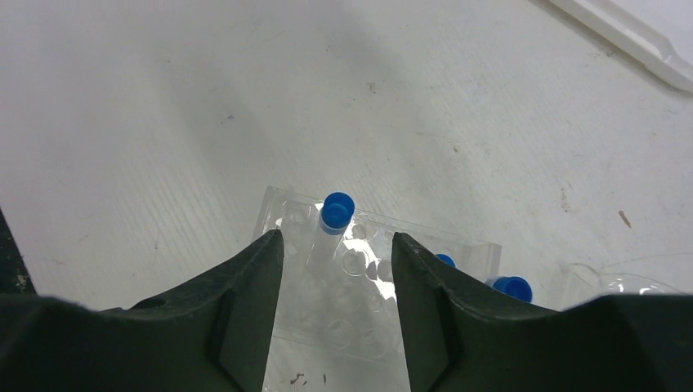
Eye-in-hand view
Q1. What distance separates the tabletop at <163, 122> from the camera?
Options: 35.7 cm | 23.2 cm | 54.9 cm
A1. 23.2 cm

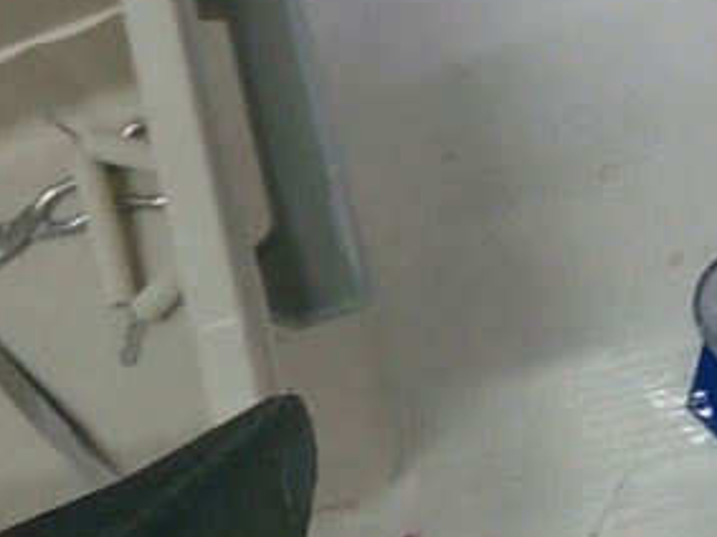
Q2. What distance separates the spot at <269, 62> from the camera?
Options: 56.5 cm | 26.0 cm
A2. 26.0 cm

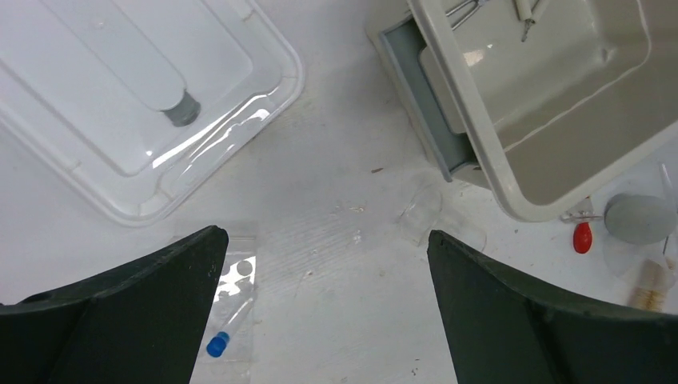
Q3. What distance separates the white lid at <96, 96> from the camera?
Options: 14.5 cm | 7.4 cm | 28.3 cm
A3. 28.3 cm

